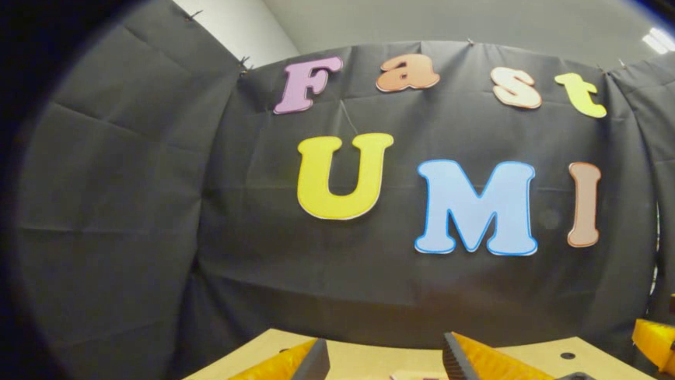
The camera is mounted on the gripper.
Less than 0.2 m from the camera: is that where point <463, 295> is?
Nope
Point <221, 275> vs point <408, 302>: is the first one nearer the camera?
Nope
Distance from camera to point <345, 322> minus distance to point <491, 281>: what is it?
0.062 m
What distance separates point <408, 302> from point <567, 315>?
0.373 m
